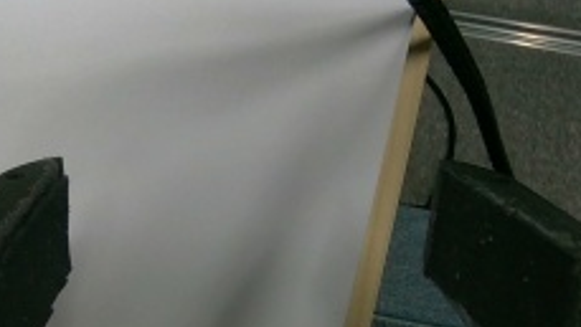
Would you say the spot at pixel x=87, y=36 lies more than 15cm from where the camera is? Write 1 for yes and 0 for no. 1
Would you say the spot at pixel x=234, y=214 lies more than 30cm from where the camera is? Write 1 for yes and 0 for no. 0
Would you say the spot at pixel x=539, y=3 lies more than 80cm from where the camera is? Write 1 for yes and 0 for no. 1
